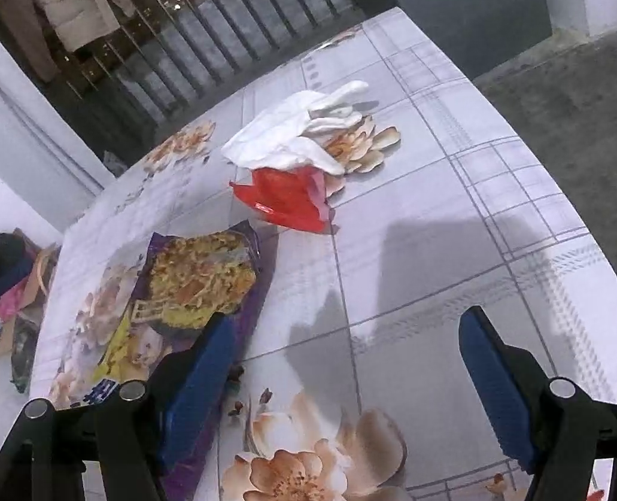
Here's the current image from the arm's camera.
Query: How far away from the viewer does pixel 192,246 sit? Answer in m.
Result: 0.350
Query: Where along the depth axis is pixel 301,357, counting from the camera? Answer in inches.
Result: 9.2
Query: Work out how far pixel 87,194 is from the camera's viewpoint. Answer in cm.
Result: 140.9
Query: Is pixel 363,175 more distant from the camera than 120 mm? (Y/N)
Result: Y
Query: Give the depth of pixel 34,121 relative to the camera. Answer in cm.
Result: 115.0
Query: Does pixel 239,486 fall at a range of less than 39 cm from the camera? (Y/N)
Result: Y
